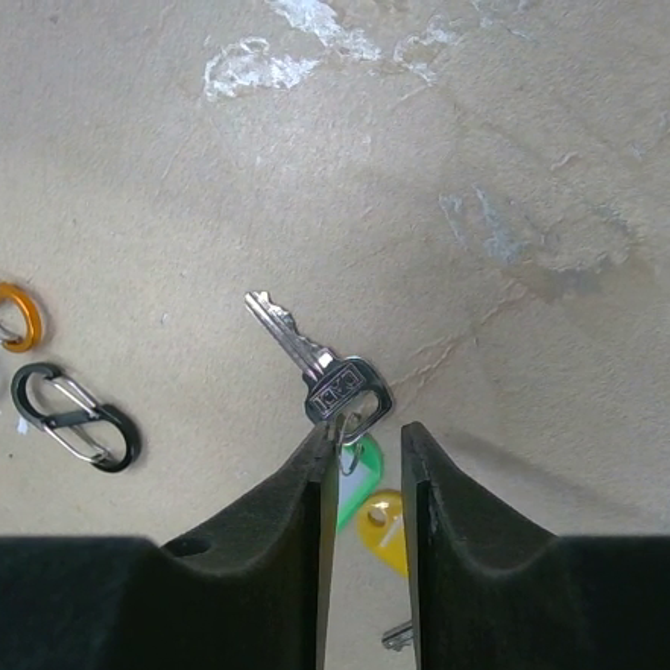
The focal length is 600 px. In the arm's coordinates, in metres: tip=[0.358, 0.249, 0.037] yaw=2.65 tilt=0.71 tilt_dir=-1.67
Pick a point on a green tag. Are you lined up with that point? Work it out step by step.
Green tag: at (360, 482)
Where the gripper would land if lowered vertically: (393, 410)
Gap right in the picture: about -0.010 m
Gap up in the picture: about -0.025 m
Picture right, in the arm's axes = (cos(yaw), sin(yaw)) = (cos(2.65), sin(2.65)) = (-0.882, 0.472)
Picture up, in the arm's axes = (-sin(yaw), cos(yaw)) = (-0.472, -0.882)
Move = gap right * picture right + gap up * picture up = -0.010 * (-0.882, 0.472) + (-0.025) * (-0.472, -0.882) = (0.021, 0.017) m
Goal = tip + move = (0.358, 0.249) + (0.021, 0.017) = (0.379, 0.266) m
Length of the move = sqrt(0.021^2 + 0.017^2) = 0.027 m
Lined up (within 0.02 m)? 0.027 >= 0.02, so no
